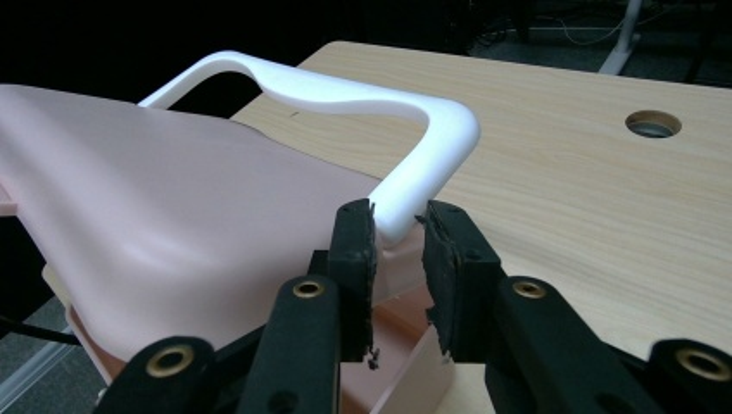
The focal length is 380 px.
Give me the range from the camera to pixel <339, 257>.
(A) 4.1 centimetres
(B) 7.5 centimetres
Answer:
B
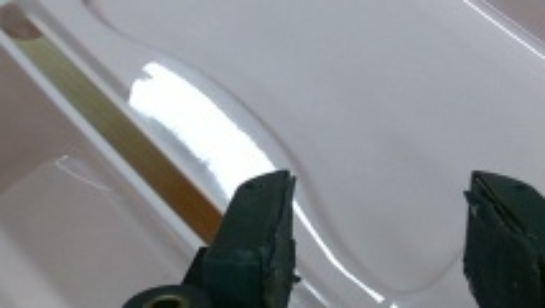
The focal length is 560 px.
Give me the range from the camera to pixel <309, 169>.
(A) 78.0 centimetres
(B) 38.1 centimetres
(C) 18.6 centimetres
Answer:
C
